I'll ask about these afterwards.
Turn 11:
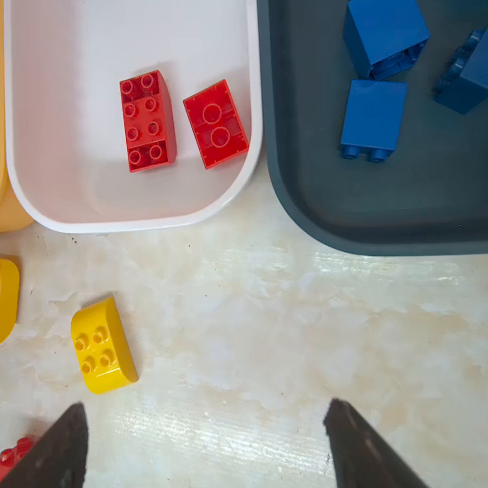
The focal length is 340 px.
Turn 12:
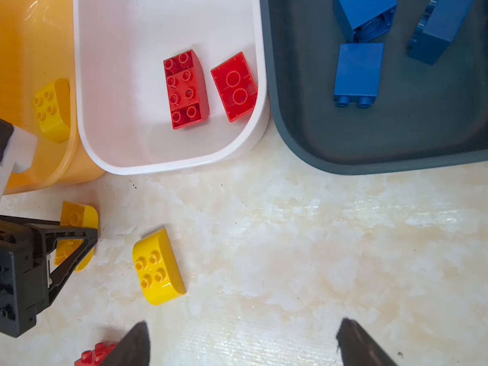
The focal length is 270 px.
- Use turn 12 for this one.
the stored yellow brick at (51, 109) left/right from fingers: Left by 0.205 m.
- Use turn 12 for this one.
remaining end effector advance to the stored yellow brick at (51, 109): 0.233 m.
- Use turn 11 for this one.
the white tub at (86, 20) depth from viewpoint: 0.277 m.
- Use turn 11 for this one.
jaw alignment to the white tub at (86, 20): Left by 0.095 m, then up by 0.107 m.
